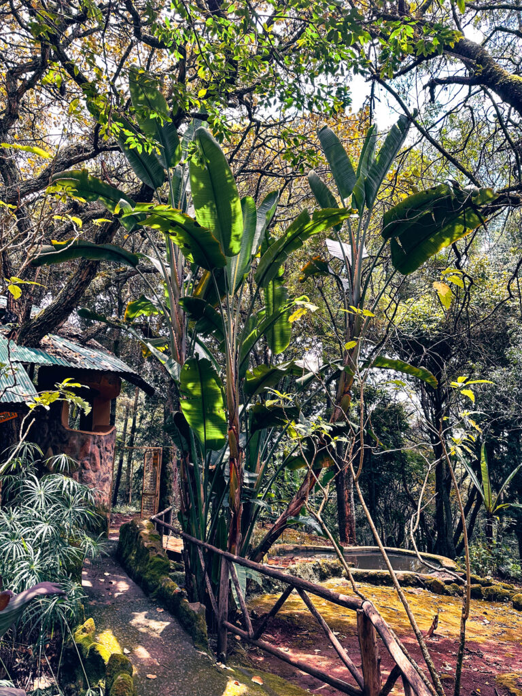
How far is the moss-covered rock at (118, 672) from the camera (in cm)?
369.1
